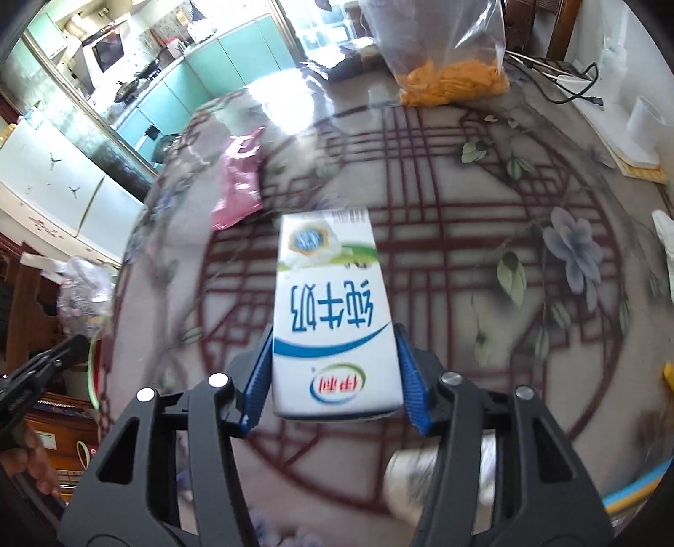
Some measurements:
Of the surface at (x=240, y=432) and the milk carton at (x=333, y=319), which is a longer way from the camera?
milk carton at (x=333, y=319)
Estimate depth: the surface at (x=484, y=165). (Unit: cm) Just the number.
21.3
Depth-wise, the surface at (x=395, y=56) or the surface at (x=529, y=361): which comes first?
surface at (x=529, y=361)
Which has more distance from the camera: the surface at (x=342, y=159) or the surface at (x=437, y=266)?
surface at (x=342, y=159)
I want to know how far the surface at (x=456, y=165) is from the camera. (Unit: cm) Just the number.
22.1
